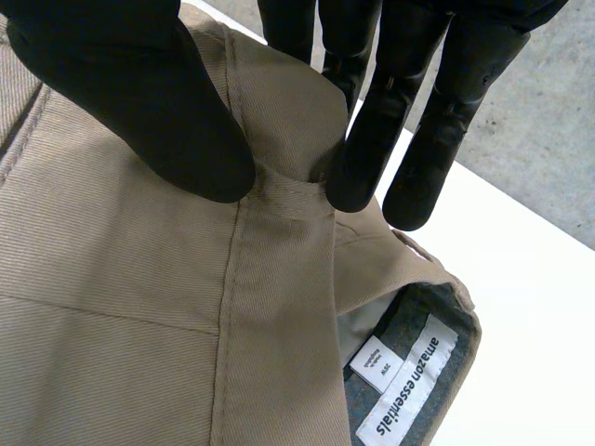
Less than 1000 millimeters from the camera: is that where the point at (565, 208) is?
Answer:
yes
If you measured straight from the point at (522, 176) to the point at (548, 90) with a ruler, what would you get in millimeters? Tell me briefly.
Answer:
124 millimeters or so.
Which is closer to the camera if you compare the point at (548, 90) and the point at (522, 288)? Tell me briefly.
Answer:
The point at (522, 288) is in front.
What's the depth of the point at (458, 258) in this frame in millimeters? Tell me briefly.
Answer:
331 millimeters.
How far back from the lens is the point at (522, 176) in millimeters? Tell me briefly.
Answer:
Roughly 556 millimeters.
